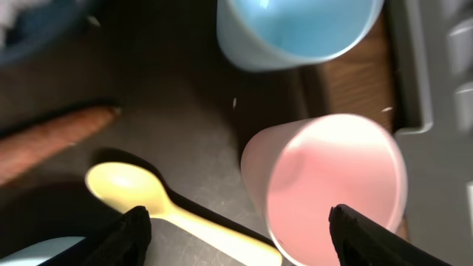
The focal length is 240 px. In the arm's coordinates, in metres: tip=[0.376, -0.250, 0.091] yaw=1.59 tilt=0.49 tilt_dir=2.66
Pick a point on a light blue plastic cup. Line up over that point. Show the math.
Light blue plastic cup: pixel (279, 34)
Where the gripper would land: (207, 174)
Error right in the picture ≈ 0.053 m
Error up in the picture ≈ 0.107 m
Picture right, in the arm's axes = (cos(yaw), sin(yaw)) = (cos(1.59), sin(1.59)) = (-0.019, 1.000)
Picture up, in the arm's axes = (-sin(yaw), cos(yaw)) = (-1.000, -0.019)
Move = error right × picture right + error up × picture up = 0.053 × (-0.019, 1.000) + 0.107 × (-1.000, -0.019) = (-0.108, 0.051) m
New position = tip + move = (0.376, -0.250) + (-0.108, 0.051) = (0.268, -0.199) m
Length of the move = √((-0.108)² + 0.051²) = 0.119 m
Lined up already (within 0.02 m)? 0.119 ≥ 0.02, so no
